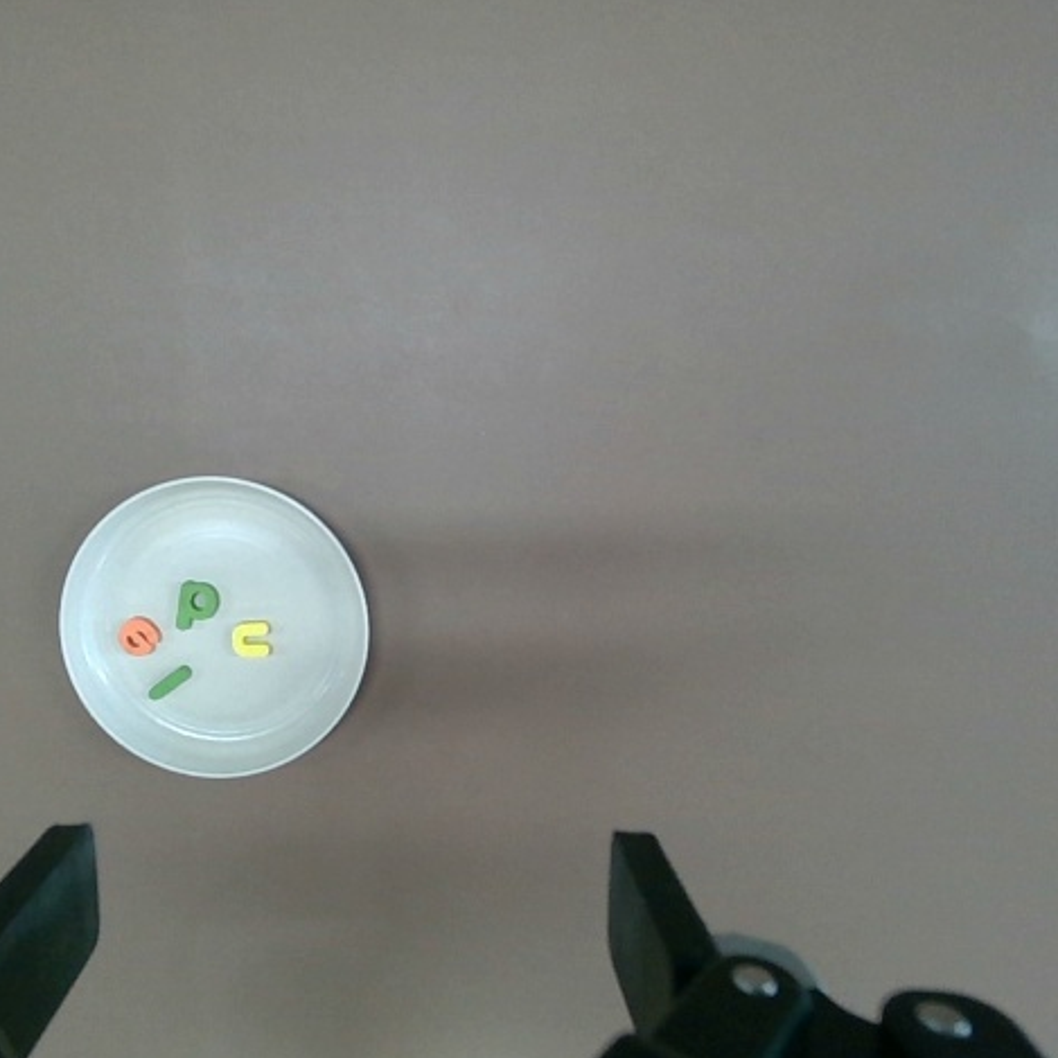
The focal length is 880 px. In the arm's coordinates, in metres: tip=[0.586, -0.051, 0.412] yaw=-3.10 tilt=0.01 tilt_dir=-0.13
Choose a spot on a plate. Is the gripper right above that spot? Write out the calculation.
Plate: at (215, 605)
Spot straight below the gripper: (403, 550)
Gap right in the image ≈ -0.125 m
Gap up in the image ≈ -0.034 m
Image right, in the arm's axes = (cos(yaw), sin(yaw)) = (cos(-3.10), sin(-3.10)) = (-0.999, -0.042)
Image up, in the arm's axes = (-sin(yaw), cos(yaw)) = (0.042, -0.999)
Move = gap right × image right + gap up × image up = -0.125 × (-0.999, -0.042) + (-0.034) × (0.042, -0.999) = (0.123, 0.039) m
New position = tip + move = (0.586, -0.051) + (0.123, 0.039) = (0.709, -0.012) m
Length of the move = √(0.123² + 0.039²) = 0.129 m
Lined up (within 0.02 m)? 0.129 ≥ 0.02, so no
